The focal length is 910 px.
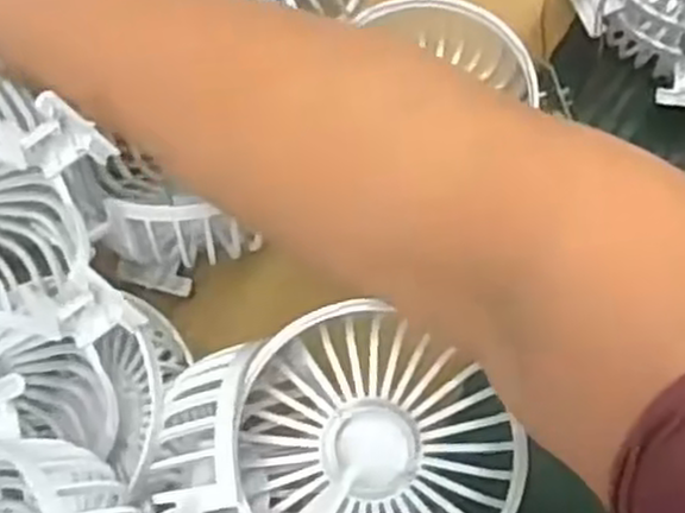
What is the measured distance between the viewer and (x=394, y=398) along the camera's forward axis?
0.30m

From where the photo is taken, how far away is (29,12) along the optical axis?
0.927 feet

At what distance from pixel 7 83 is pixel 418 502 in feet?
0.65

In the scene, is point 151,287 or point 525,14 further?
point 525,14

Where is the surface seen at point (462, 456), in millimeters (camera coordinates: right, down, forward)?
(39, 65, 296)

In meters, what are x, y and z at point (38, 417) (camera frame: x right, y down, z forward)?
(-0.103, 0.055, 0.307)

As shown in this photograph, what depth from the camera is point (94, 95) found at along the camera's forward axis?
11.04 inches

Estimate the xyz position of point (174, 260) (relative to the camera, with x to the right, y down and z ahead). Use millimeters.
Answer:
(-67, 2, 364)

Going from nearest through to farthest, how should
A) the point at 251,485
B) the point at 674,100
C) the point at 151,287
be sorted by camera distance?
the point at 251,485, the point at 151,287, the point at 674,100

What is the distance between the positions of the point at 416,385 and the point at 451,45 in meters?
0.16

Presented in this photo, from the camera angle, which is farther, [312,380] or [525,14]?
[525,14]

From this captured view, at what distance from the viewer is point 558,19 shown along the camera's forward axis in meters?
0.40

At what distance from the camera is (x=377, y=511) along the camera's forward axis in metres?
0.29

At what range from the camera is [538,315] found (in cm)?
22.2

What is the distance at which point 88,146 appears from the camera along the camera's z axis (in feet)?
0.87

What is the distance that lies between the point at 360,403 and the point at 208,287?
97 mm

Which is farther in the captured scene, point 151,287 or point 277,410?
point 151,287

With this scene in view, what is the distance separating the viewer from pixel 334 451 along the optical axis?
29.6 centimetres

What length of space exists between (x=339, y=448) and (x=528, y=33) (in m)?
0.20

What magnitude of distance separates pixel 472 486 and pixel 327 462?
0.05m

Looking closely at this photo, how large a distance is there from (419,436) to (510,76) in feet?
0.53

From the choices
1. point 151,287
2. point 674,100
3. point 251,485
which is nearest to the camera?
point 251,485

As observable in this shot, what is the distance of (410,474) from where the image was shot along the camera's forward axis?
0.969ft
